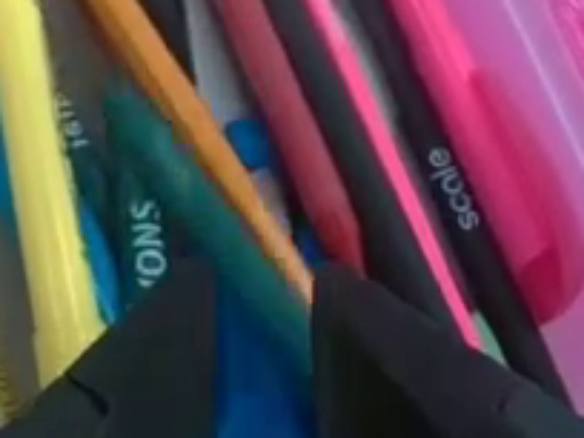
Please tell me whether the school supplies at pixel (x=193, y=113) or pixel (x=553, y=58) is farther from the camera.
Pixel (x=553, y=58) is more distant.
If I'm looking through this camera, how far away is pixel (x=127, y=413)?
It's 6.8 cm away.
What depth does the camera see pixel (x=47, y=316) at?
That's 13.7 cm.
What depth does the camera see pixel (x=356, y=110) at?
I'd estimate 17.6 cm.
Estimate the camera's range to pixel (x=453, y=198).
Close to 20.0 cm.
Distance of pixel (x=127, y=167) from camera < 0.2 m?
yes
